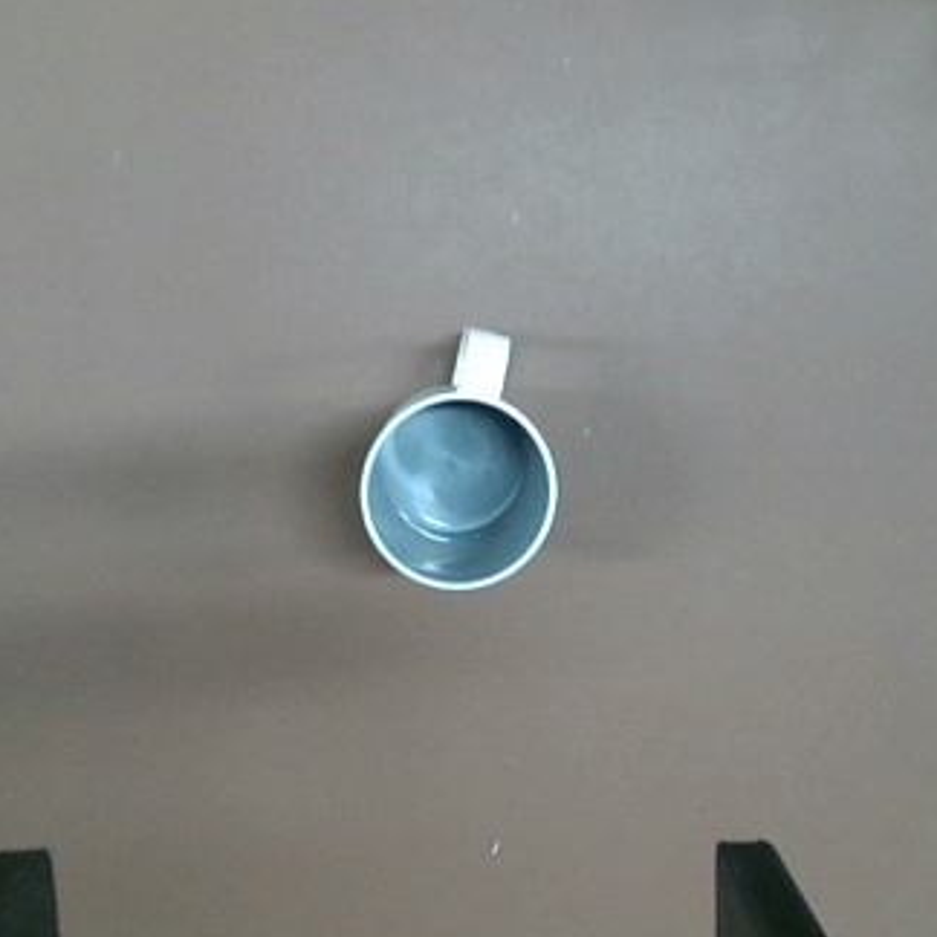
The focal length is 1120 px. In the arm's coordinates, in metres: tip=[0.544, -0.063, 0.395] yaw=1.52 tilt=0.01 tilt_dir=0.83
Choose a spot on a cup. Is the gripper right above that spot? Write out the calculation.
Cup: pixel (461, 481)
Where the gripper would land: (425, 479)
Offset right in the image ≈ 0.018 m
Offset up in the image ≈ -0.001 m
Image right, in the arm's axes = (cos(yaw), sin(yaw)) = (cos(1.52), sin(1.52)) = (0.051, 0.999)
Image up, in the arm's axes = (-sin(yaw), cos(yaw)) = (-0.999, 0.051)
Move = offset right * image right + offset up * image up = 0.018 * (0.051, 0.999) + (-0.001) * (-0.999, 0.051) = (0.002, 0.018) m
Target = tip + move = (0.544, -0.063) + (0.002, 0.018) = (0.546, -0.045) m
Length of the move = sqrt(0.002^2 + 0.018^2) = 0.018 m
Lined up (within 0.02 m)? 0.018 < 0.02, so yes
